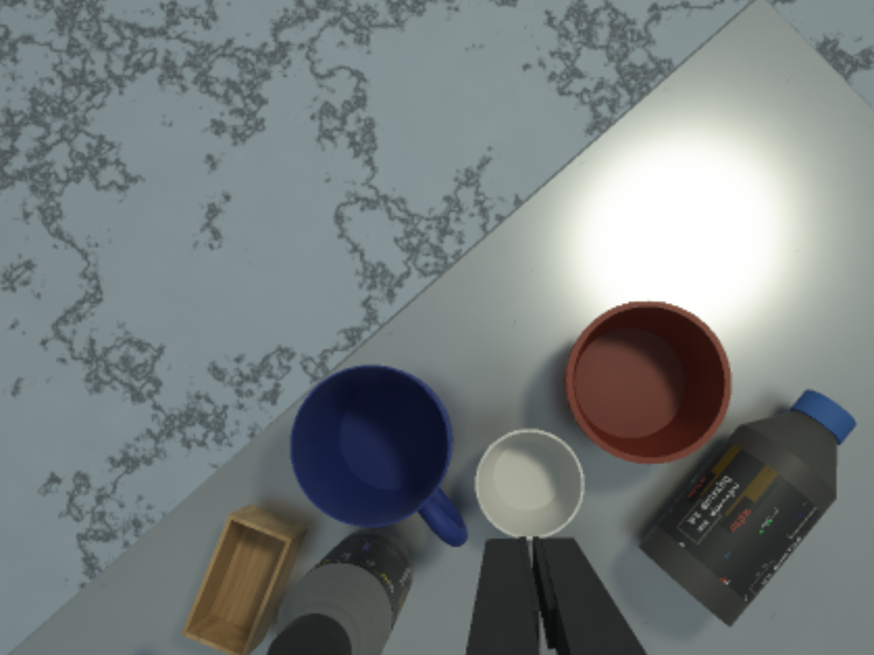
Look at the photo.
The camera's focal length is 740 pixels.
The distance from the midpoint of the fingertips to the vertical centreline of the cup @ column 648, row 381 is 7.8 centimetres.
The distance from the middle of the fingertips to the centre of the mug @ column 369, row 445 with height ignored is 6.6 centimetres.
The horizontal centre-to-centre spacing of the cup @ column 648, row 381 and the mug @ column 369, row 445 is 13.9 centimetres.
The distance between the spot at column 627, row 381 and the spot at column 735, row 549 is 10.7 centimetres.
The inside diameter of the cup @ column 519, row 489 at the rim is 5.3 centimetres.
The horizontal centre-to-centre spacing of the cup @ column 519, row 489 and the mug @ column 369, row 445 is 8.0 centimetres.
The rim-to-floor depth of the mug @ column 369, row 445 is 7.4 centimetres.
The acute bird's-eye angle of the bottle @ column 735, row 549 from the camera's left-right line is 49 deg.
